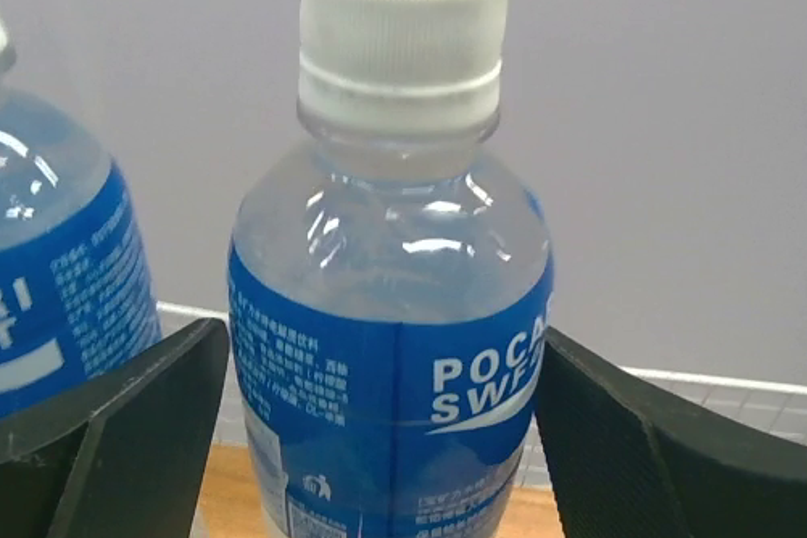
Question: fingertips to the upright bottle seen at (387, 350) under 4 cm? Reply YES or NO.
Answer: NO.

